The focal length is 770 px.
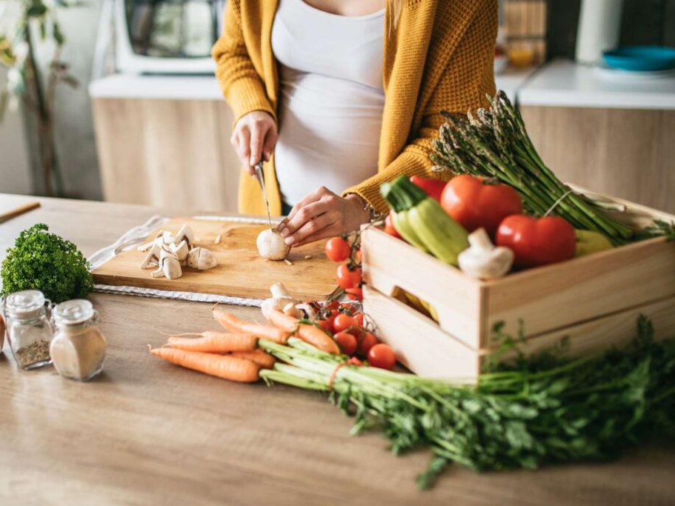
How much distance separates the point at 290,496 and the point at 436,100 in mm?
1086

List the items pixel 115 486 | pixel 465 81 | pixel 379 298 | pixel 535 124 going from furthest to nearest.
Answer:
pixel 535 124, pixel 465 81, pixel 379 298, pixel 115 486

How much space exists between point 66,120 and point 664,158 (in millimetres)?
2918

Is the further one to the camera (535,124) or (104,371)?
(535,124)

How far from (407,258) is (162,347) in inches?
16.6

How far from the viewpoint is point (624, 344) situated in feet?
3.51

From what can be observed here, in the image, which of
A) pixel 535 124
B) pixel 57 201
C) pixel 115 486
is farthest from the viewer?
pixel 535 124

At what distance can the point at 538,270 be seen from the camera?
965 mm

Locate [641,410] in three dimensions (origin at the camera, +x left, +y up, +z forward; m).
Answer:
(-0.36, -0.18, 0.91)

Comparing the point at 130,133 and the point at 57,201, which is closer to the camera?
the point at 57,201

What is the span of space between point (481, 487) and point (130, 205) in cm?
132

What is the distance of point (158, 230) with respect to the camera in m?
1.77

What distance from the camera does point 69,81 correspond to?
3.75 m

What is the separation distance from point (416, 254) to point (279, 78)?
1.08 m

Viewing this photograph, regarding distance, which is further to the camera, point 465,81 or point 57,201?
point 57,201

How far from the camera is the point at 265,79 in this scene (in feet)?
6.43

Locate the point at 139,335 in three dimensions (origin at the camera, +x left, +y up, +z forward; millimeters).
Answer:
(338, -142, 1311)

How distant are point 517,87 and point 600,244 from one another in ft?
5.98

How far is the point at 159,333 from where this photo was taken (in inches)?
51.9

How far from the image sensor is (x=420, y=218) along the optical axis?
1.00 metres

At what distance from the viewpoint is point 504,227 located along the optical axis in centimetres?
99

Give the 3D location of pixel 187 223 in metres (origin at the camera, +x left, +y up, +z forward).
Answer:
(0.35, 0.07, 1.82)

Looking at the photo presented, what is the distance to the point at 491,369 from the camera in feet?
3.18
